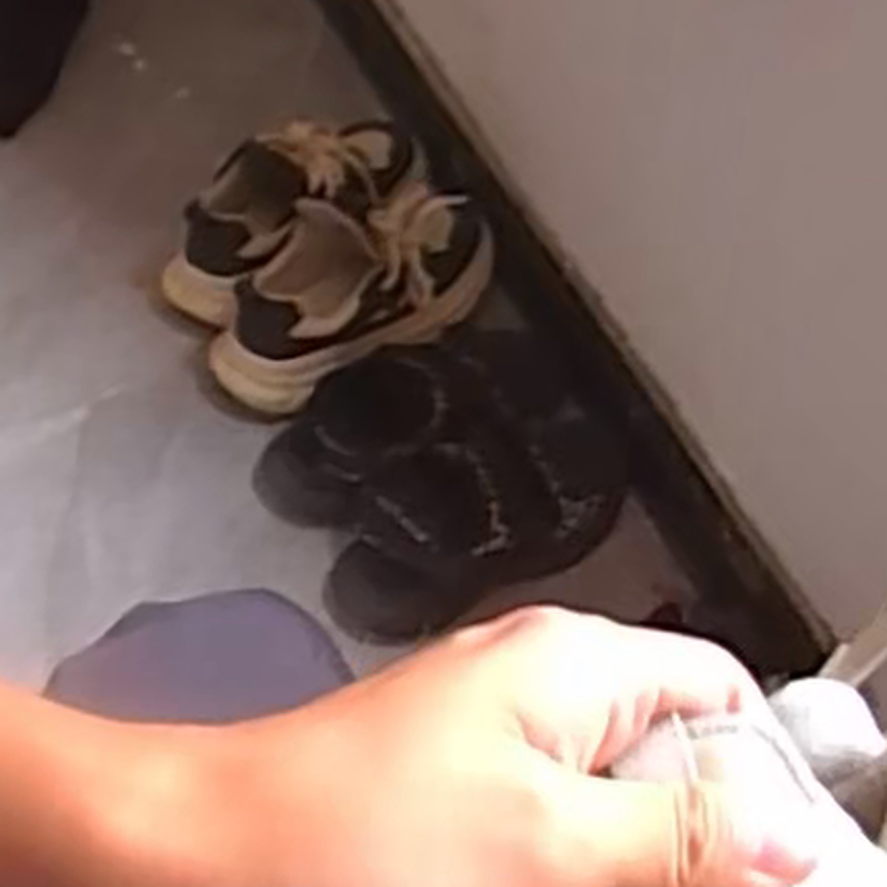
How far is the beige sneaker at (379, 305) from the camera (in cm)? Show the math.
Edges: (209, 369), (486, 220)
Physical size across the line of sight ≈ 29.7 cm
Apparent size = √((486 − 209)² + (369 − 220)²) = 315 px
Focal length ≈ 1490 px
Depth = focal length × physical size ÷ apparent size = 1490 × 29.7 ÷ 315 = 140.5 cm
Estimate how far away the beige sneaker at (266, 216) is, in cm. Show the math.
Edges: (165, 300), (392, 122)
Physical size across the line of sight ≈ 28.6 cm
Apparent size = √((392 − 165)² + (300 − 122)²) = 288 px
Depth = focal length × physical size ÷ apparent size = 1490 × 28.6 ÷ 288 = 148.0 cm
